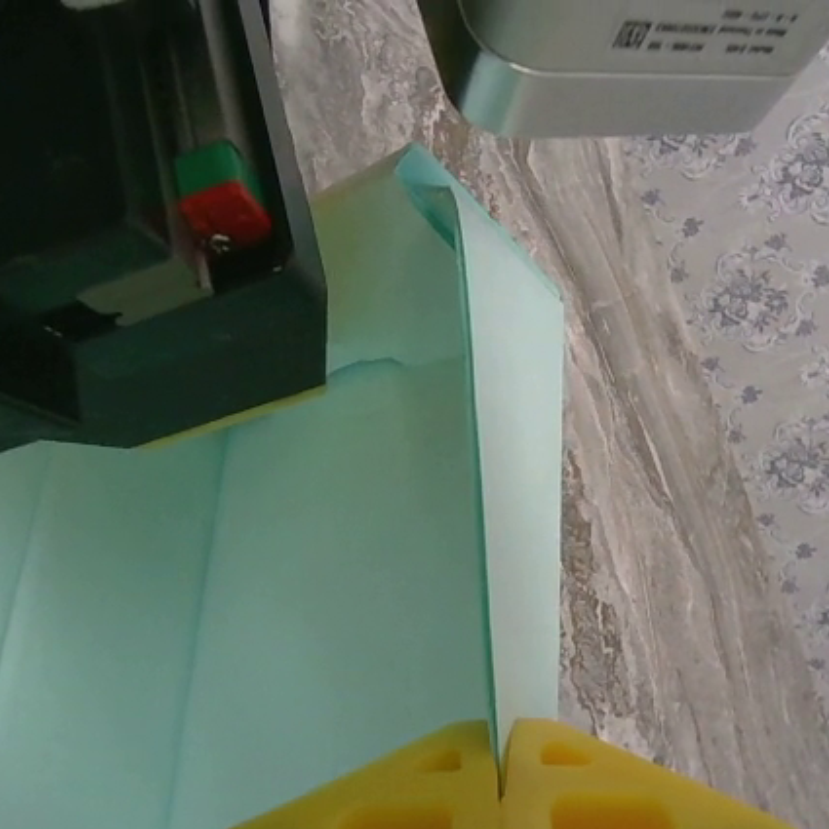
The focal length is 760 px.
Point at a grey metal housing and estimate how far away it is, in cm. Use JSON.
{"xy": [646, 59], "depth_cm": 7.4}
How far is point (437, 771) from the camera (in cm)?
7.8
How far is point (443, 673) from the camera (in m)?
0.128
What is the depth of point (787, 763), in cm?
45.8
